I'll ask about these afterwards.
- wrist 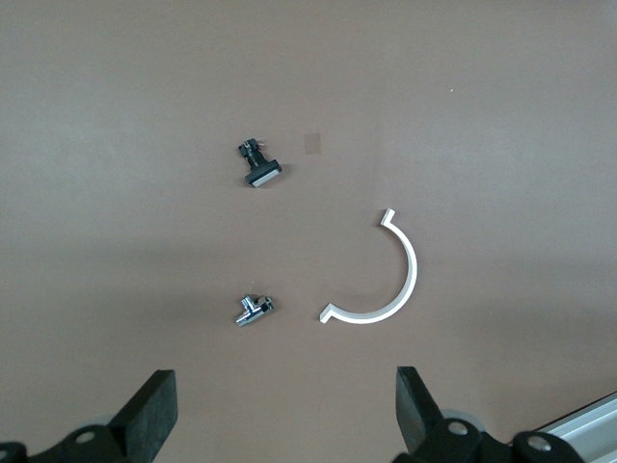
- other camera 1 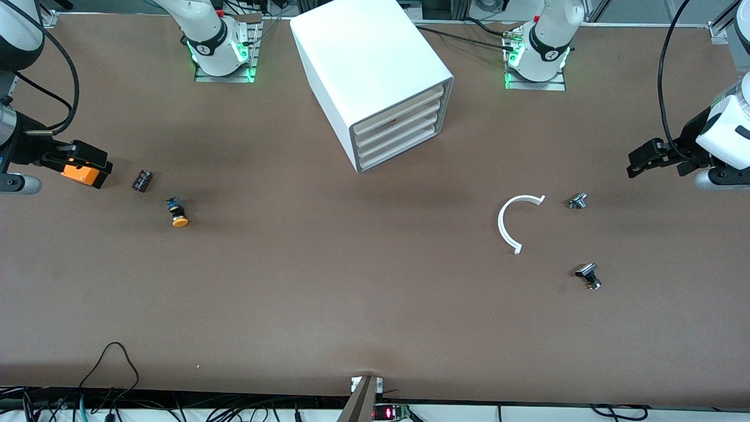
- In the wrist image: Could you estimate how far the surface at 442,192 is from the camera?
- About 55.1 centimeters
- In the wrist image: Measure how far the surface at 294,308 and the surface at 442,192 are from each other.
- About 28.0 centimeters
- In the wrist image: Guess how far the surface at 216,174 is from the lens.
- About 54.9 centimeters
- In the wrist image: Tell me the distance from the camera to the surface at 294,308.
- About 56.9 centimeters
